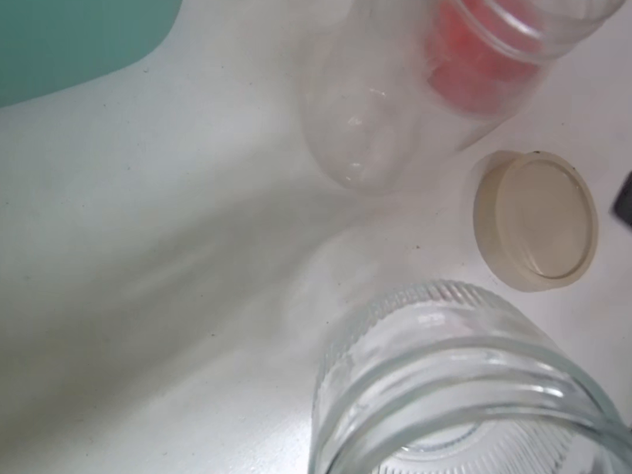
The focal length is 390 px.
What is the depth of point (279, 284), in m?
0.203
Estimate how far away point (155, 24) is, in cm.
17.2
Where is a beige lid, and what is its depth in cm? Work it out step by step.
Position in the image: (536, 215)
Opposite edges: (534, 290), (537, 152)
Apparent span = √((537 − 534)² + (290 − 152)²) = 138 px
Real span ≈ 8.1 cm
Depth = focal length × real span ÷ apparent span = 390 × 8.1 ÷ 138 = 22.9 cm
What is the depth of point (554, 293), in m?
0.256
